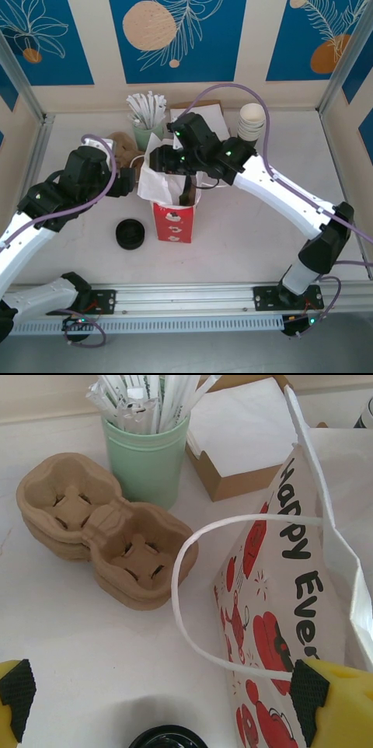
**Question:** Say whether the bag at (280, 608) is left of the gripper. Write 1 for yes and 0 for no.
**Answer:** 0

**Question:** How far does the TCP still need to travel forward to reach the level of the bag at (280, 608) (m)? Leave out the unit.
**Answer:** 0.089

